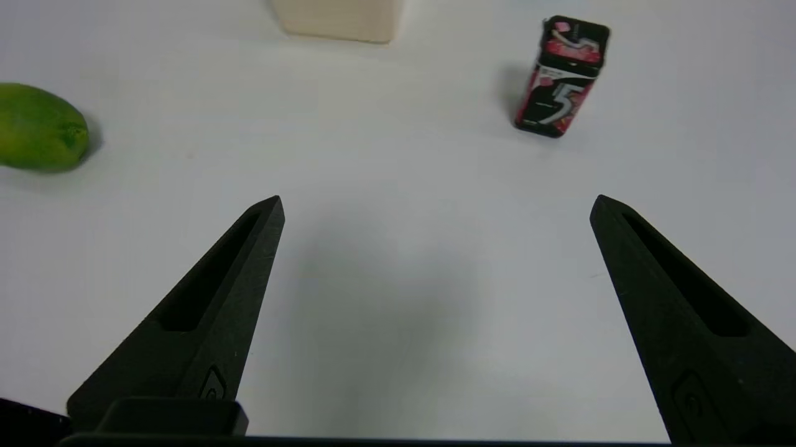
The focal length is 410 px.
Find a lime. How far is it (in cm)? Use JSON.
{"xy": [39, 126], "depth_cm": 27.9}
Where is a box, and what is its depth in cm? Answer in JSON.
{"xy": [339, 19], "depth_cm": 35.4}
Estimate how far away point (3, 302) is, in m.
0.282
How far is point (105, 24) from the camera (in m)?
0.388
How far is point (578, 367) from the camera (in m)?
0.263
